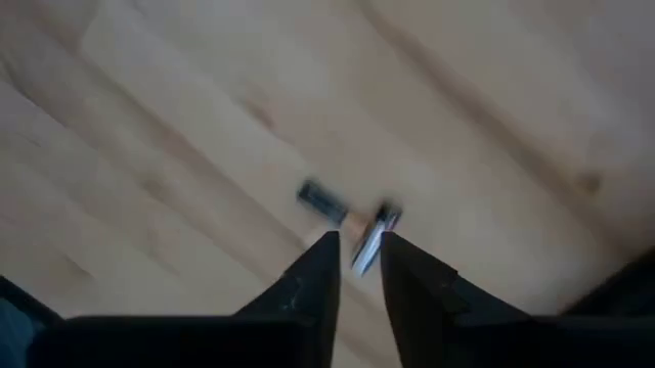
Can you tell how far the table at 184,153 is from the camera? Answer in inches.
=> Approx. 8.8in.
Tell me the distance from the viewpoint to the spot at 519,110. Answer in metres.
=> Approx. 0.188m.
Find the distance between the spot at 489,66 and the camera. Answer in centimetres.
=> Approx. 18.3cm.
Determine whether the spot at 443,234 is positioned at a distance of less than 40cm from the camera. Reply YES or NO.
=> YES.
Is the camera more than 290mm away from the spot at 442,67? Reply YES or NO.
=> NO.
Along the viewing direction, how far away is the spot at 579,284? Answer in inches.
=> Approx. 8.4in.
